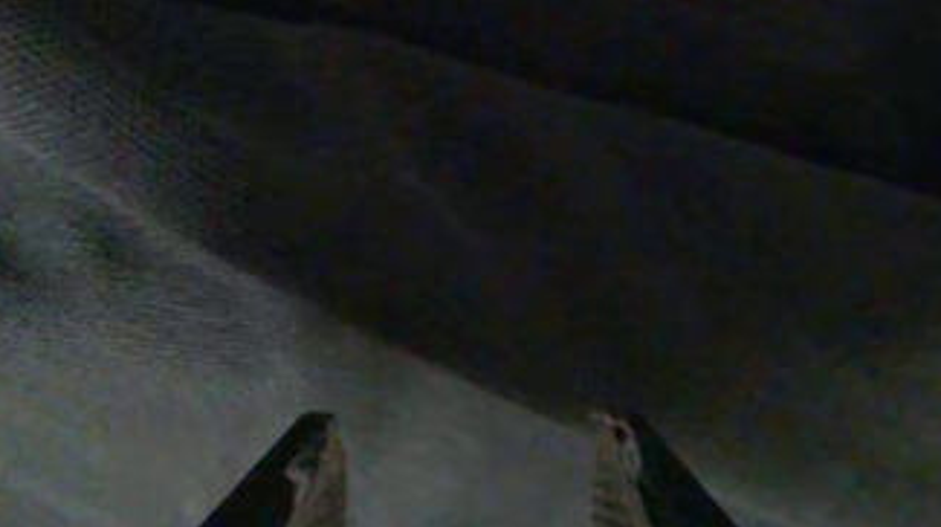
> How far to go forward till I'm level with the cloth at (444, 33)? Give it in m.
approx. 0.041m
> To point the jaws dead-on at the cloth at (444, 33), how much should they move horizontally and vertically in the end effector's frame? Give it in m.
left by 0.004m / up by 0.035m
